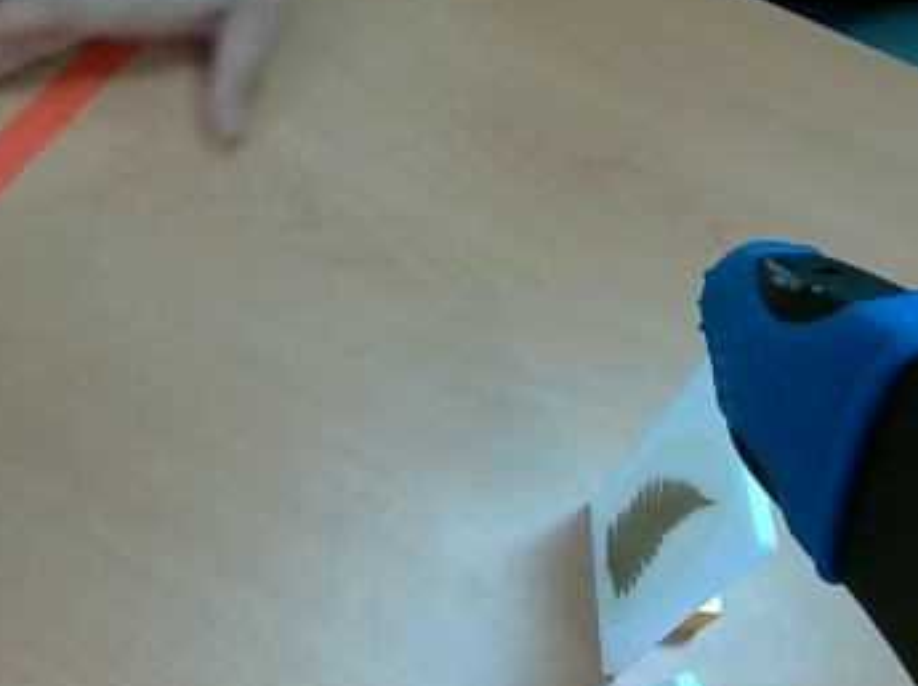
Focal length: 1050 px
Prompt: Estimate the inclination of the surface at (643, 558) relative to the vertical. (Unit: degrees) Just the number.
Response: 4

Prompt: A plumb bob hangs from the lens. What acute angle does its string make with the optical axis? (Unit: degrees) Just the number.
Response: 34

